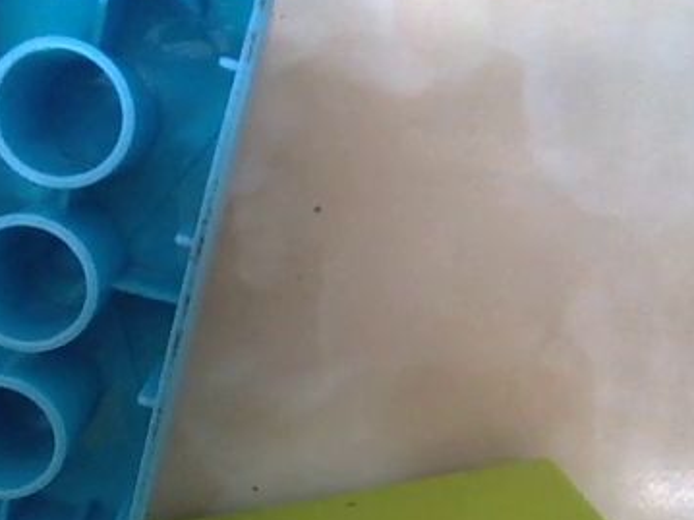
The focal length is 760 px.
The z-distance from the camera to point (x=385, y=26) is 0.090 meters.
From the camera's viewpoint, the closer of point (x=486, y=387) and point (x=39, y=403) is point (x=39, y=403).
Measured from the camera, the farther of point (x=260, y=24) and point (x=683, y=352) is point (x=683, y=352).
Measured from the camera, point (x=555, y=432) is 0.101 meters away.
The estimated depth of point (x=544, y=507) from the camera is 0.086 meters.
